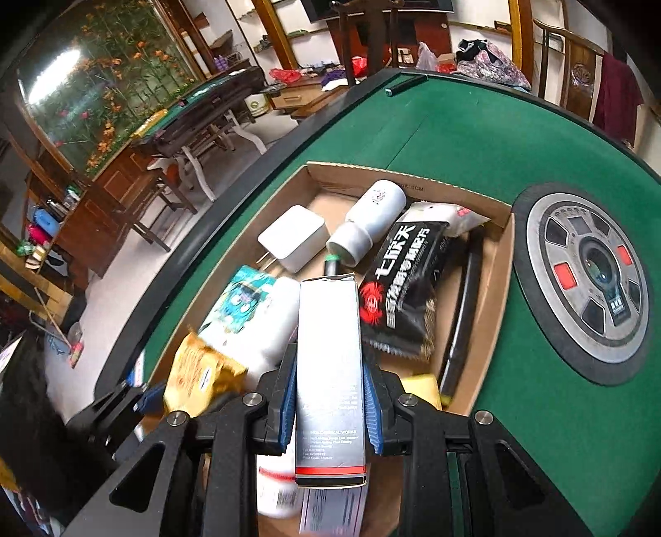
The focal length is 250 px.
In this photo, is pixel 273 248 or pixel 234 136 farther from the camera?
pixel 234 136

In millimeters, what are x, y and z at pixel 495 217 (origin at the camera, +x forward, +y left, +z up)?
(158, -129, 51)

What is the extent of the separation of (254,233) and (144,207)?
1668 millimetres

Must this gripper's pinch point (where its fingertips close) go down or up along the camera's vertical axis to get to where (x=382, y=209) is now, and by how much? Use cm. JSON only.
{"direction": "up", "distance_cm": 9.2}

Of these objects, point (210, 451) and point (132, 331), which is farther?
point (132, 331)

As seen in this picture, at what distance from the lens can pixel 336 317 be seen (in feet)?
0.35

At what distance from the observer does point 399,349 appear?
5.11 inches

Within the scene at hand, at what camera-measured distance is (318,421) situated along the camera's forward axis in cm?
8.5

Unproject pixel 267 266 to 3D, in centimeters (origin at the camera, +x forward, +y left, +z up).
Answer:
(21.7, 5.1, 1.6)

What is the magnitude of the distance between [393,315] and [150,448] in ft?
0.41

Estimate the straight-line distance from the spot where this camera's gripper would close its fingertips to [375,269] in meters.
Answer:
0.06

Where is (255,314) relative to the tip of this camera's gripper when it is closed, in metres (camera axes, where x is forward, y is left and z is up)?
(0.039, 0.049, 0.016)

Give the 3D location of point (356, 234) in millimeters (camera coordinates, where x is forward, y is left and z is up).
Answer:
(175, -21, 35)

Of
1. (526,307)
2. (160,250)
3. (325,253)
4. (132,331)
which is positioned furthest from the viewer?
(160,250)

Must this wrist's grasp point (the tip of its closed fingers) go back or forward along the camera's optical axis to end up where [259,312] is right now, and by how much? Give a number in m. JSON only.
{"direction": "forward", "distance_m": 0.036}

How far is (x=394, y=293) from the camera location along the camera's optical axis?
0.457 feet

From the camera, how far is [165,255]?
1555mm

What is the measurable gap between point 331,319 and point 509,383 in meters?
0.13

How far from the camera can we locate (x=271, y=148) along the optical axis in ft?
1.11

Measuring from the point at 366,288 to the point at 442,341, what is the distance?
6.3 centimetres

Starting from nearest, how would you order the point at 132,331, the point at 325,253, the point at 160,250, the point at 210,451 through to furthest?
1. the point at 210,451
2. the point at 325,253
3. the point at 132,331
4. the point at 160,250

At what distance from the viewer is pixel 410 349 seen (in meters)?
0.13

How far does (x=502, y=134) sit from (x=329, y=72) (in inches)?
84.68

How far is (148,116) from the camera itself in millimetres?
1710

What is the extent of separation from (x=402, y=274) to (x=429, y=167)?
6.58 inches

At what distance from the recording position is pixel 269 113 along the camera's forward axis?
2309 mm
